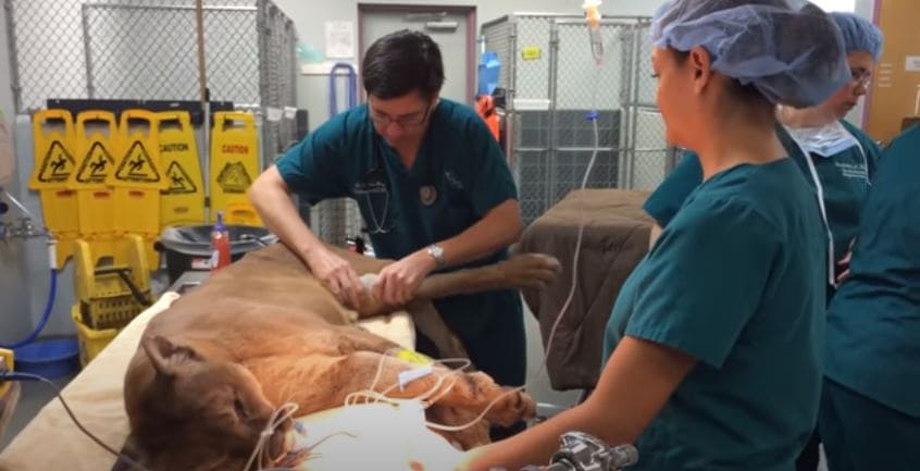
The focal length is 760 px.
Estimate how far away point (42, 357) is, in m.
3.46
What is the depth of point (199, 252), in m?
2.41
